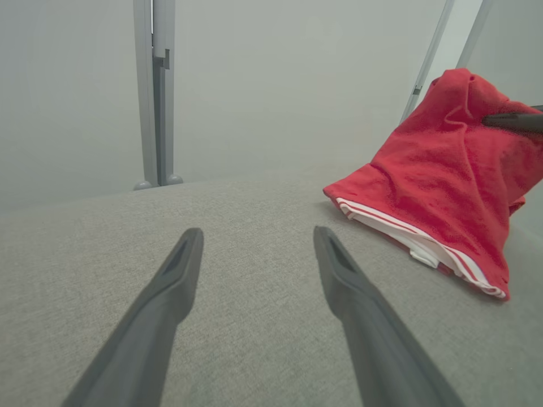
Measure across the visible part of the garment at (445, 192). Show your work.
Actual span ~ 19.5 cm
Opposite edges: (410, 253), (504, 95)
Apparent span = sqrt((504 - 410)**2 + (253 - 95)**2) = 184 px
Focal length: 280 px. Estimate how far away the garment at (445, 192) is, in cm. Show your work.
Depth = focal length * actual span / apparent span = 280 * 19.5 / 184 = 29.7 cm
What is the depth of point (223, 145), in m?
0.690
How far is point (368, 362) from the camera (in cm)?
6.3
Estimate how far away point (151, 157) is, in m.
0.589
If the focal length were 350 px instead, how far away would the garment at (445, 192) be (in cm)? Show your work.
Depth = focal length * actual span / apparent span = 350 * 19.5 / 184 = 37.1 cm
